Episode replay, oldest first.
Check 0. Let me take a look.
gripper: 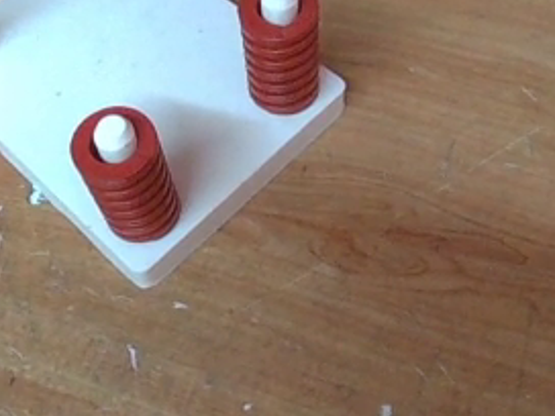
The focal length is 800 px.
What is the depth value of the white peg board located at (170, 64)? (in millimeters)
344mm
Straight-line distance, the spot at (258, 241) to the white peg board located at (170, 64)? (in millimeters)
89mm
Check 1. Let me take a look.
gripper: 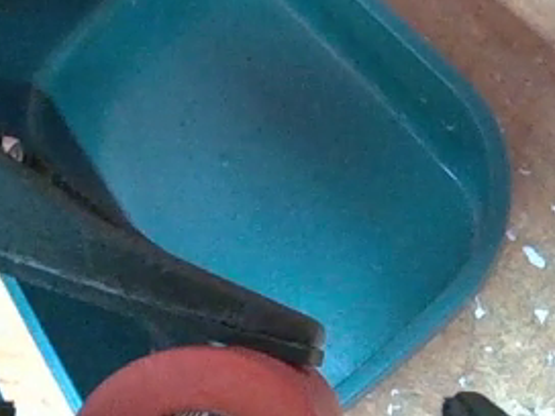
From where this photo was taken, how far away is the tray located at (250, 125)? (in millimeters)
339mm
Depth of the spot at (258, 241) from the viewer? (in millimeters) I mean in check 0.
319mm
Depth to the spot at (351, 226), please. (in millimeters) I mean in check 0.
321mm
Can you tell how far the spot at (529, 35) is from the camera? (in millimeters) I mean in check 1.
304mm
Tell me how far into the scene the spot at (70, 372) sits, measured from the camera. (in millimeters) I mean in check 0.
296mm
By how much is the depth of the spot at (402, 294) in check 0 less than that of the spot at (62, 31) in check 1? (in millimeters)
74mm
